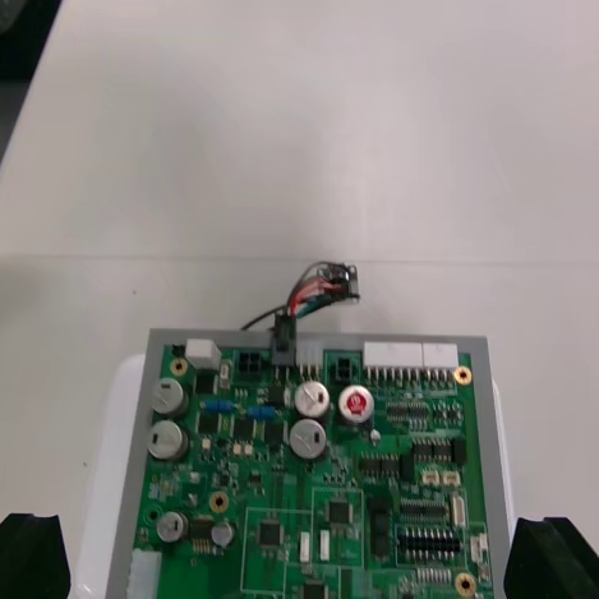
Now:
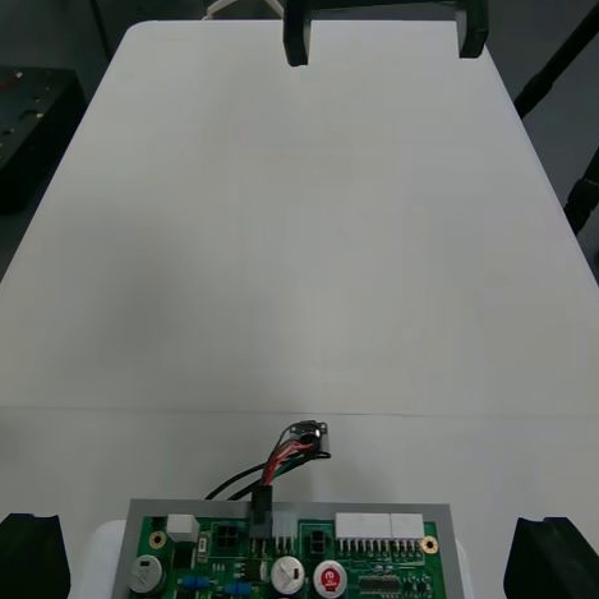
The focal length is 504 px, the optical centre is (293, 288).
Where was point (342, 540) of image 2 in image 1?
[370, 369]
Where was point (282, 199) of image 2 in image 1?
[311, 35]
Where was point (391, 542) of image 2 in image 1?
[422, 371]
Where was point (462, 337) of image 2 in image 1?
[507, 184]
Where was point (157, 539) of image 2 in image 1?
[179, 366]
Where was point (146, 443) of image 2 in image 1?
[171, 291]
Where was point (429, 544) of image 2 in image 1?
[462, 374]
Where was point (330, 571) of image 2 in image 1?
[356, 396]
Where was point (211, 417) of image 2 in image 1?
[236, 265]
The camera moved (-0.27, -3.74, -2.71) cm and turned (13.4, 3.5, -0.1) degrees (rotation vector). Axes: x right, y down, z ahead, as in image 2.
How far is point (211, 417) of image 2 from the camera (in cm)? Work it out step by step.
Match in image 1: (236, 265)
Lens distortion: small
Without the rotation = (236, 265) rotated by (-13.4, -3.5, 0.1) degrees = (203, 384)
Disparity in y = 384 - 417 = -33 px
Pixels from centre = 384 - 288 = 96 px
Depth = (focal length * move down - pixels from centre * move ahead) / disparity = (504 * (-3.74) - 96 * (-2.71)) / (-33) = (-1884.96 - (-260.16)) / (-33) = -1624.8 / (-33) = 49.2 cm
